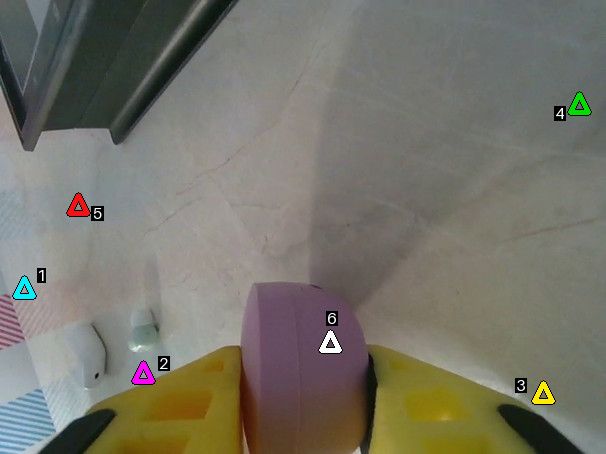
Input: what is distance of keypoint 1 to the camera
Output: It's about 48.7cm away.
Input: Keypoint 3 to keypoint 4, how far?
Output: Approximately 6.3cm.
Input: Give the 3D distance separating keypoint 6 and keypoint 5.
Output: Around 25.2cm.
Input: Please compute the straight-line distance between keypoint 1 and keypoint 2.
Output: It comes to 34.4cm.
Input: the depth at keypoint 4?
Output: It's roughly 6.7cm from the lens.
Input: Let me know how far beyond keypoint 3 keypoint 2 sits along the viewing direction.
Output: Around 17.4cm, I think.
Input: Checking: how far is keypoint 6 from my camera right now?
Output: Somewhere near 7.9cm.
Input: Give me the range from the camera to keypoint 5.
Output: 26.5cm, roughly.
